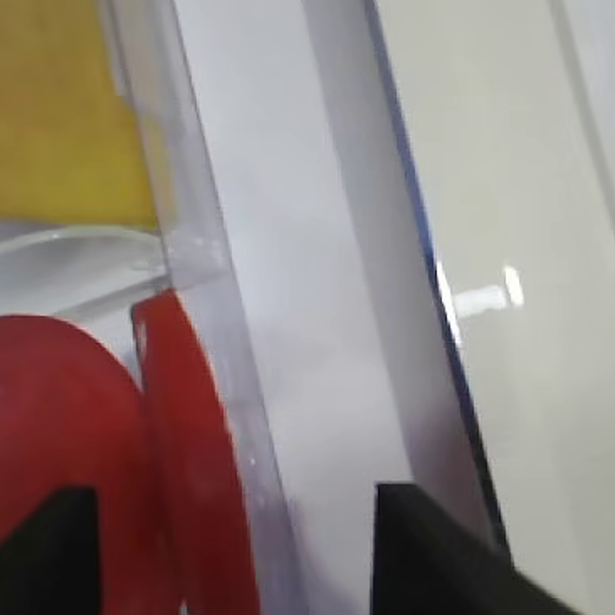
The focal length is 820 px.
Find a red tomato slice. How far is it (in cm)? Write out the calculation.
Pixel: (200, 479)
Edges: (169, 509), (242, 496)
Size in the image = sqrt((242 - 169)^2 + (509 - 496)^2) = 74 px
Real size ≈ 1.3 cm
Depth = focal length * real size / size in the image = 820 * 1.3 / 74 = 14.4 cm
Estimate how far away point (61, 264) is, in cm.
23.1
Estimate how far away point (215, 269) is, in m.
0.208
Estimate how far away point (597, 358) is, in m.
0.166
